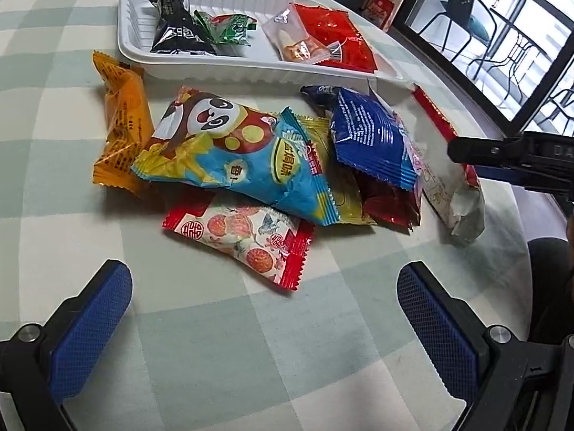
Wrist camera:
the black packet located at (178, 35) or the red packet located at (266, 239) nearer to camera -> the red packet
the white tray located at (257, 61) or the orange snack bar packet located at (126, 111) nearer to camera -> the orange snack bar packet
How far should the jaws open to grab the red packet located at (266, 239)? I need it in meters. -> about 0.030 meters
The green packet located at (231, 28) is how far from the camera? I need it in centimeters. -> about 28.2 centimeters
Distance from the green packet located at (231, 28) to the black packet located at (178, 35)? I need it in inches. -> about 2.5 inches
